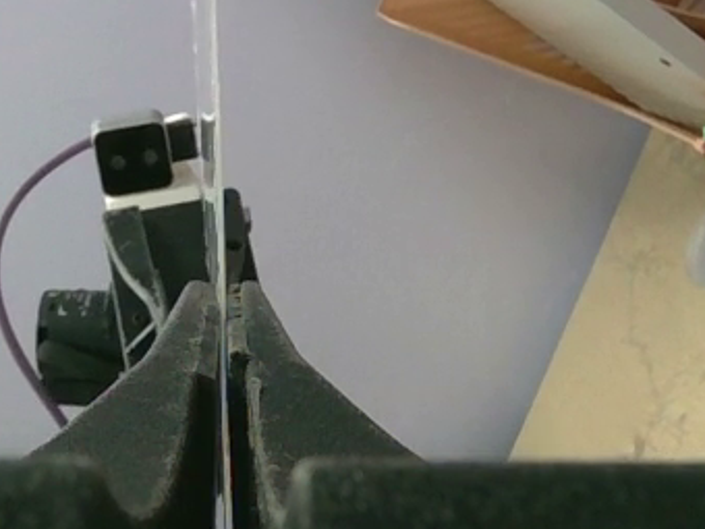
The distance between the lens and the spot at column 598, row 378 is 814 mm.
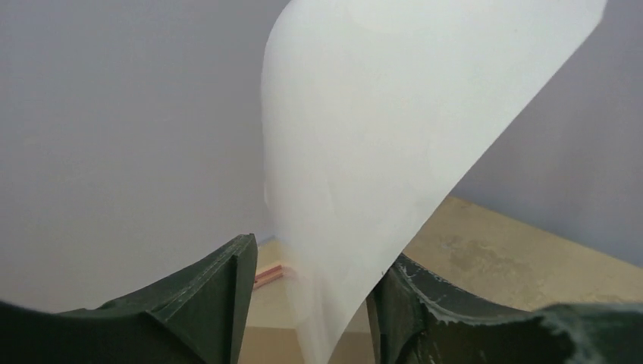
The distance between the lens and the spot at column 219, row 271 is 99 mm.
